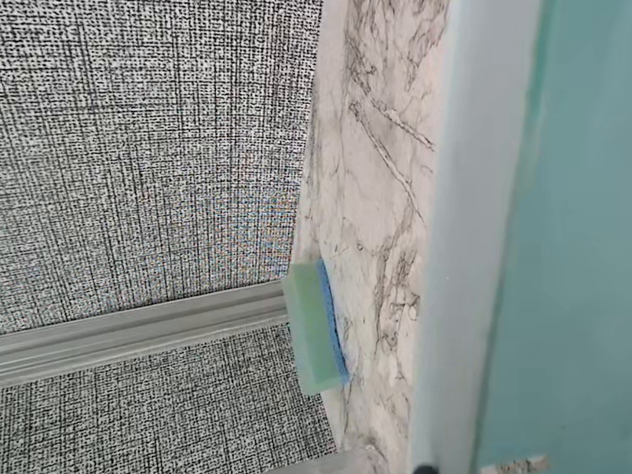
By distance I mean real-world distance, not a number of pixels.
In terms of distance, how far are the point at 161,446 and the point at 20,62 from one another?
15.55 inches

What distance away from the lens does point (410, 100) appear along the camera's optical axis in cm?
30.2

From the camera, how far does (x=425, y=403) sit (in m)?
0.08

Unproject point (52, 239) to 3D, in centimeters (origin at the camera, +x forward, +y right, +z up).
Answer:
(60.4, -25.2, 0.0)

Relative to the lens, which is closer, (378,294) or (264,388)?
(378,294)

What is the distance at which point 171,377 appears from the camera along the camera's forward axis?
70.1 centimetres

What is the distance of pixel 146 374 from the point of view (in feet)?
2.31

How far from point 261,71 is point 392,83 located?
223 mm

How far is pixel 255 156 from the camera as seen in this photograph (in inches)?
23.15

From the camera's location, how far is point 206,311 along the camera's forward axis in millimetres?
715

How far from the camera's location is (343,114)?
0.41 metres

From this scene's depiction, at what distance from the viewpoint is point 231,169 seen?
0.60 metres

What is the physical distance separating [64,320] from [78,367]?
54 mm

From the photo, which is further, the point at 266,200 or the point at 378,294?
the point at 266,200

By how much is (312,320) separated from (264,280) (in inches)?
9.78

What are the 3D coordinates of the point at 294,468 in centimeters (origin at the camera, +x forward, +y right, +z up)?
(44.3, -1.1, -17.0)

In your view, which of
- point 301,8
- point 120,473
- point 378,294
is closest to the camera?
point 378,294

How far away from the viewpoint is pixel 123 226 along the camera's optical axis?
2.019 ft

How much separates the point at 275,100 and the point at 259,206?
0.463ft

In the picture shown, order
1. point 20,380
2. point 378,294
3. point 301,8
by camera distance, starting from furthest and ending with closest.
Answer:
point 20,380 → point 301,8 → point 378,294

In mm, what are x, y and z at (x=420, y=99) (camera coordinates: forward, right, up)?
(290, 61, 73)
